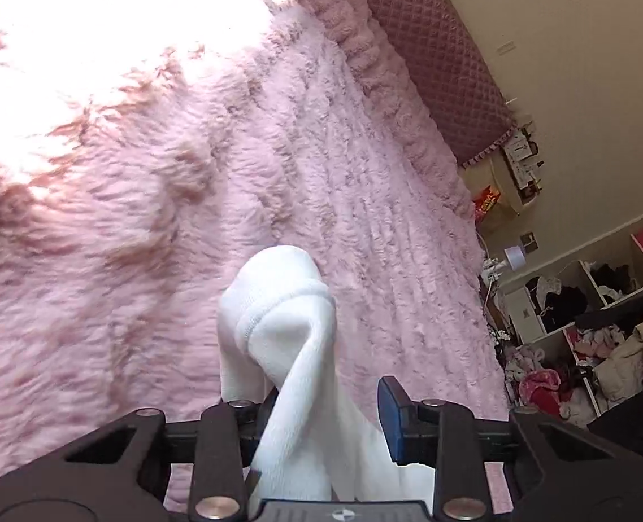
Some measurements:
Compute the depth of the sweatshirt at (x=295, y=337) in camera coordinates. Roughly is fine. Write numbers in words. twelve centimetres
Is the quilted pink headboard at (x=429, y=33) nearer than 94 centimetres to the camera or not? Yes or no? no
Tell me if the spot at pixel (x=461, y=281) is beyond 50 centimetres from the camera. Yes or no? yes
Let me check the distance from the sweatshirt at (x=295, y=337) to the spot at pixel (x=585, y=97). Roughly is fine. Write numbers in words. two hundred fifty-seven centimetres
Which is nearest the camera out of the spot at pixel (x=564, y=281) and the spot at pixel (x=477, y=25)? the spot at pixel (x=477, y=25)
